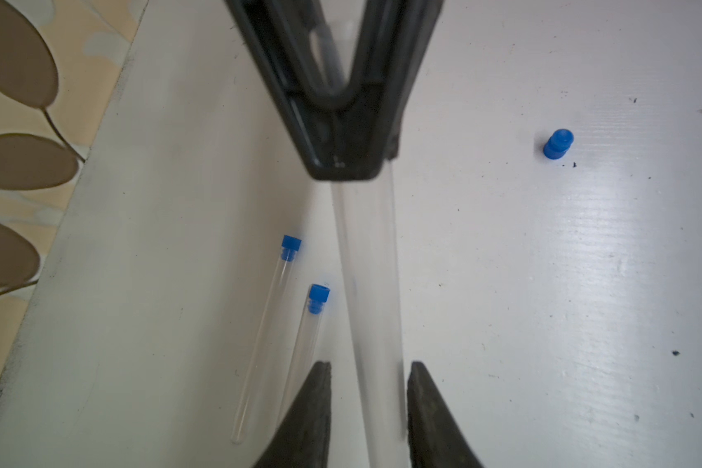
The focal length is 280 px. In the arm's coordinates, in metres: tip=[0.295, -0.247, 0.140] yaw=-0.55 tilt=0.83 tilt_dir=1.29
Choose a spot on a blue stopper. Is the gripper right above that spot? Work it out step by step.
Blue stopper: at (560, 140)
Spot straight below the gripper: (415, 345)
Offset right in the image ≈ 0.118 m
Offset up in the image ≈ 0.135 m
Image right, in the arm's axes = (cos(yaw), sin(yaw)) = (cos(-0.55), sin(-0.55)) = (0.853, -0.523)
Image up, in the arm's axes = (-sin(yaw), cos(yaw)) = (0.523, 0.853)
Move = offset right × image right + offset up × image up = 0.118 × (0.853, -0.523) + 0.135 × (0.523, 0.853) = (0.171, 0.053) m
New position = tip + move = (0.295, -0.247) + (0.171, 0.053) = (0.466, -0.194) m
Length of the move = √(0.171² + 0.053²) = 0.179 m
Lined up (within 0.02 m)? 0.179 ≥ 0.02, so no
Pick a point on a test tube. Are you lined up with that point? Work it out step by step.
Test tube: at (291, 243)
Spot straight below the gripper: (415, 345)
Offset right in the image ≈ -0.103 m
Offset up in the image ≈ 0.078 m
Image right, in the arm's axes = (cos(yaw), sin(yaw)) = (cos(-0.55), sin(-0.55)) = (0.853, -0.523)
Image up, in the arm's axes = (-sin(yaw), cos(yaw)) = (0.523, 0.853)
Move = offset right × image right + offset up × image up = -0.103 × (0.853, -0.523) + 0.078 × (0.523, 0.853) = (-0.047, 0.120) m
New position = tip + move = (0.295, -0.247) + (-0.047, 0.120) = (0.248, -0.127) m
Length of the move = √((-0.047)² + 0.120²) = 0.129 m
Lined up (within 0.02 m)? 0.129 ≥ 0.02, so no
